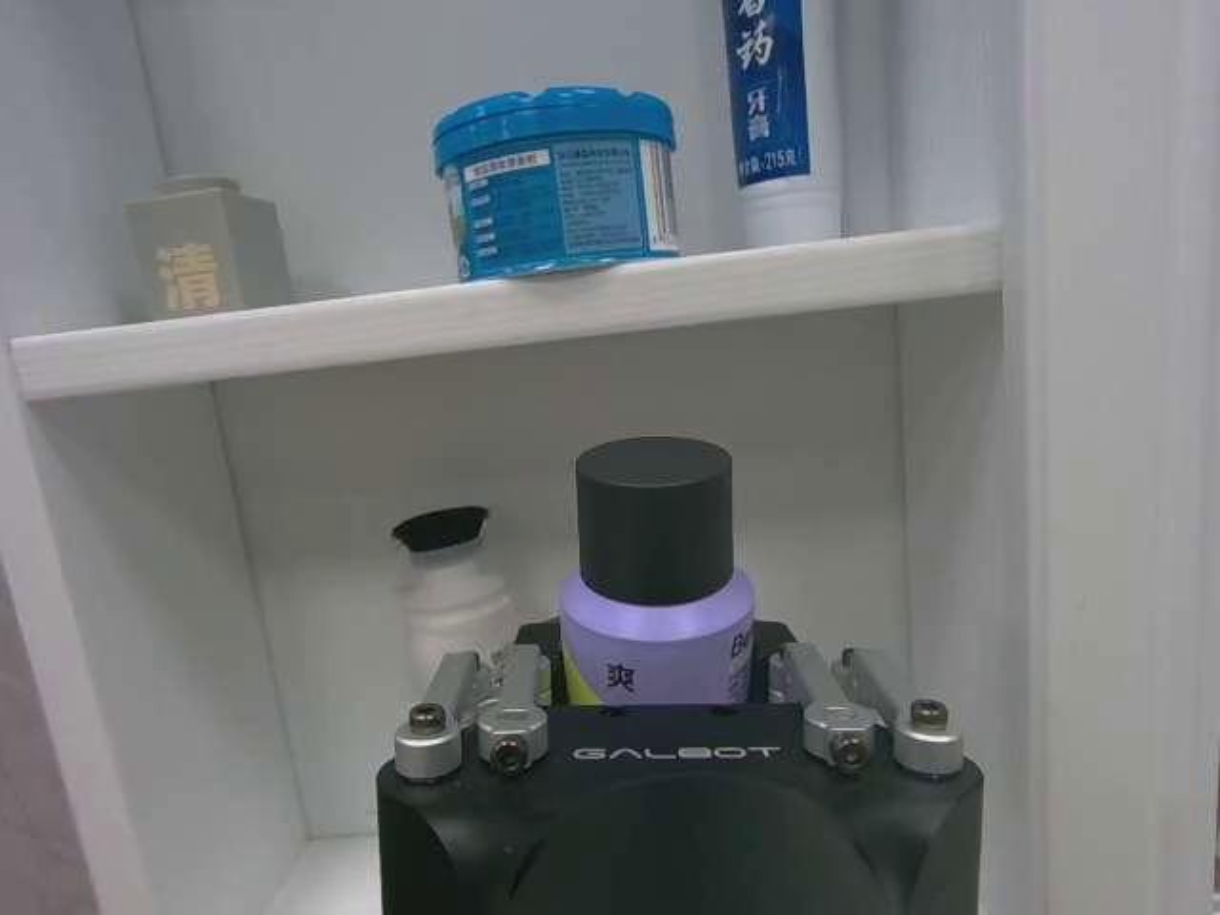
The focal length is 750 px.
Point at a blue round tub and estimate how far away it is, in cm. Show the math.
Position in the image: (557, 182)
Endpoints: (447, 192), (672, 164)
Span in pixels = √((672 − 447)² + (192 − 164)²) = 227 px
True span ≈ 6.1 cm
Depth = focal length × true span ÷ span in pixels = 750 × 6.1 ÷ 227 = 20.2 cm
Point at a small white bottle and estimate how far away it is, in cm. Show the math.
Position in the image: (454, 593)
Endpoints: (401, 602), (506, 583)
Span in pixels = √((506 − 401)² + (602 − 583)²) = 107 px
True span ≈ 4.1 cm
Depth = focal length × true span ÷ span in pixels = 750 × 4.1 ÷ 107 = 28.7 cm
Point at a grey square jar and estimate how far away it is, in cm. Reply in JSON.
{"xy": [206, 246], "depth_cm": 23.3}
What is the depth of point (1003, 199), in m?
0.179
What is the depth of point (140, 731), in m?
0.226
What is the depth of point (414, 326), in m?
0.200
